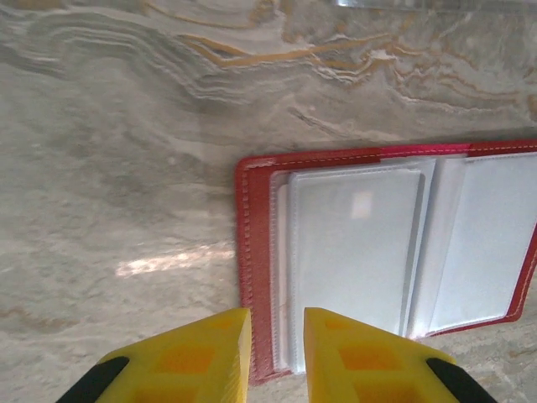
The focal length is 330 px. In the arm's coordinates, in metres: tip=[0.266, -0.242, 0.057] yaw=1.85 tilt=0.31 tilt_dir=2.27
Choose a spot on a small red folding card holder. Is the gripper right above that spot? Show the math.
Small red folding card holder: pixel (256, 252)
Where the gripper would land: (249, 262)
Gap right in the picture ≈ 0.003 m
Gap up in the picture ≈ 0.004 m
Picture right, in the arm's axes = (cos(yaw), sin(yaw)) = (cos(1.85), sin(1.85)) = (-0.276, 0.961)
Picture up, in the arm's axes = (-sin(yaw), cos(yaw)) = (-0.961, -0.276)
Move = gap right · picture right + gap up · picture up = 0.003 · (-0.276, 0.961) + 0.004 · (-0.961, -0.276) = (-0.005, 0.002) m
Goal = tip + move = (0.266, -0.242) + (-0.005, 0.002) = (0.261, -0.240) m
Distance to move = √((-0.005)² + 0.002²) = 0.005 m
Lined up (within 0.02 m)? 0.005 < 0.02, so yes
